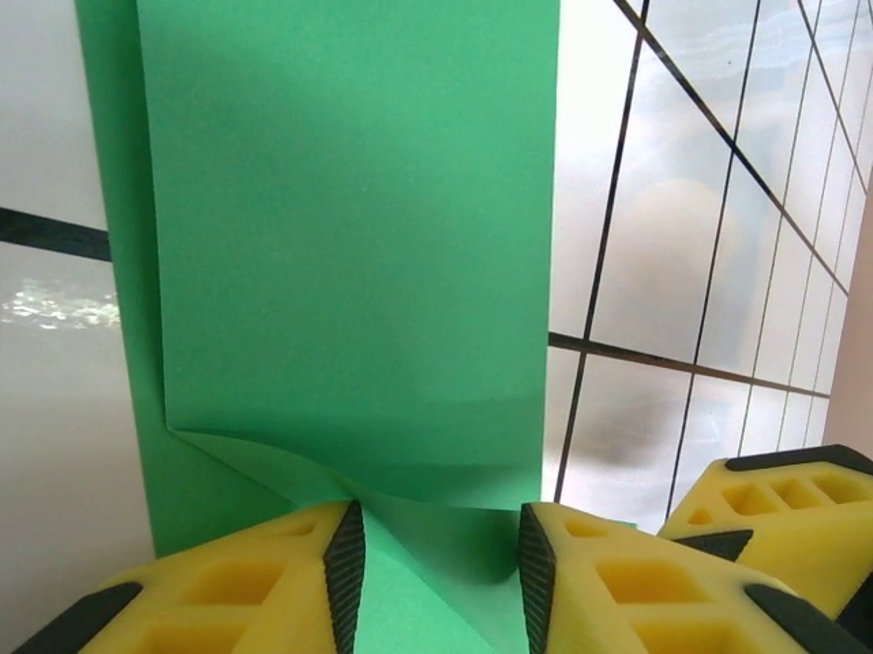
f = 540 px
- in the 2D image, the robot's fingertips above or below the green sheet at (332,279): Below
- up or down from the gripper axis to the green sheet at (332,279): Up
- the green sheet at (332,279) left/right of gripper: Left
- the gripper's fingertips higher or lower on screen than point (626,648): Higher
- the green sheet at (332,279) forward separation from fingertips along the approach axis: 2.0 cm
